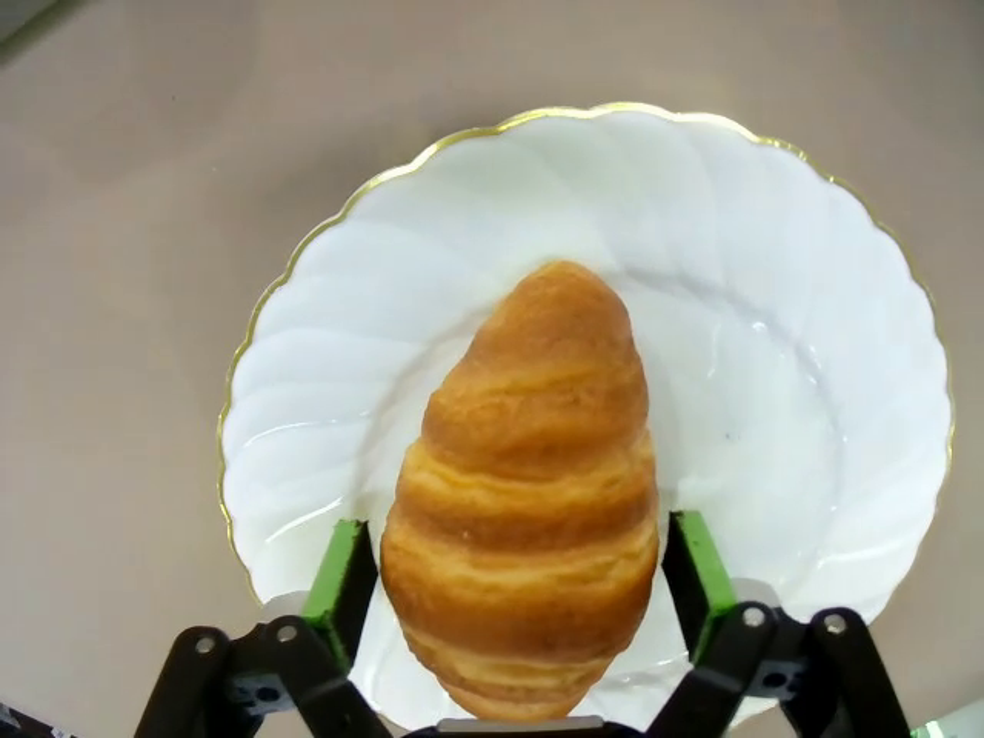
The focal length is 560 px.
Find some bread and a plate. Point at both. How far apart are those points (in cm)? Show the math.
Bread: at (521, 494), depth ~ 11.3 cm
Plate: at (767, 308), depth ~ 12.5 cm
Difference in the image plane ~ 7.4 cm
Depth difference = 12.5 - 11.3 = 1.2 cm
Distance = sqrt(difference in the image plane**2 + depth difference**2) = sqrt(7.4**2 + 1.2**2) = 7.5 cm
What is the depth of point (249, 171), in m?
0.129
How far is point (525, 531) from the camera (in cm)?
11.2
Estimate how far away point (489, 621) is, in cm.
11.2
